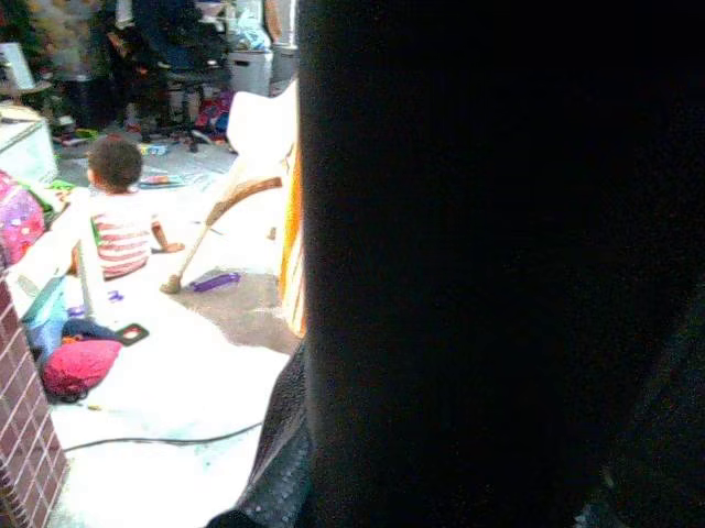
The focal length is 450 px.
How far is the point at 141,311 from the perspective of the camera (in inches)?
50.89

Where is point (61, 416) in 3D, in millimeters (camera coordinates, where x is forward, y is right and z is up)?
(971, -635, -342)

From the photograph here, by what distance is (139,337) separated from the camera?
1202mm

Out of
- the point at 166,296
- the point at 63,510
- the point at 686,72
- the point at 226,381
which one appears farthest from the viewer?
the point at 166,296

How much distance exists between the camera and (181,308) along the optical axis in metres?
1.33

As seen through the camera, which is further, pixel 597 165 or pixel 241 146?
pixel 241 146

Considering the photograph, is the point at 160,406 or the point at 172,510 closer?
the point at 172,510

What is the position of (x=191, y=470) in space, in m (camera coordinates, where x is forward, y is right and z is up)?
(0.897, -0.324, -0.425)

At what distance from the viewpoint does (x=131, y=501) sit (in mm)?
832

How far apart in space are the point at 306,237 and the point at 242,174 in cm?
116.6

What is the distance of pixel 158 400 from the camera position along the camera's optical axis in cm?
103.3

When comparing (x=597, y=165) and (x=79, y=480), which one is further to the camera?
(x=79, y=480)

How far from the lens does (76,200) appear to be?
1041mm

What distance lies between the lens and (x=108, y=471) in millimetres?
877

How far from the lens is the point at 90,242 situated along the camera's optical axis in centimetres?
112.0

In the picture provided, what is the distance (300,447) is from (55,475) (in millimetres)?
993

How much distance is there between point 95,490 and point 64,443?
0.14m

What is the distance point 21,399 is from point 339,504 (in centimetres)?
85.2

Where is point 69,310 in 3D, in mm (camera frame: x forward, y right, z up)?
(1238, -785, -142)

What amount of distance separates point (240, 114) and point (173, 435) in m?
0.76

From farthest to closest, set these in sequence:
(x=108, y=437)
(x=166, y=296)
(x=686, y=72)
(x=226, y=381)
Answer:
(x=166, y=296) > (x=226, y=381) > (x=108, y=437) > (x=686, y=72)

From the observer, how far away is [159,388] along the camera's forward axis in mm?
1064

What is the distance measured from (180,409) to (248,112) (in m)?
0.72
